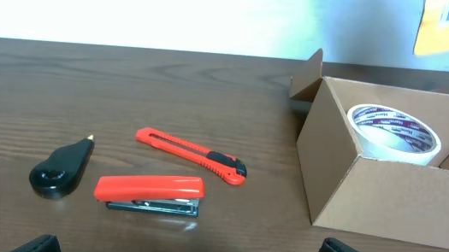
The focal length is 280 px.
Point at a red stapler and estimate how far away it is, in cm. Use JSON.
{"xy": [162, 195], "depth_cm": 25.5}
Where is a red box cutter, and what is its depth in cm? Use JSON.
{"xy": [224, 165], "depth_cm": 31.9}
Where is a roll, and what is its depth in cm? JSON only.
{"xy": [397, 139], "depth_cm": 28.4}
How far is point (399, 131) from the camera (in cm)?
28.4
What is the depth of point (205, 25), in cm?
55.6
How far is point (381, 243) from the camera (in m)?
0.271
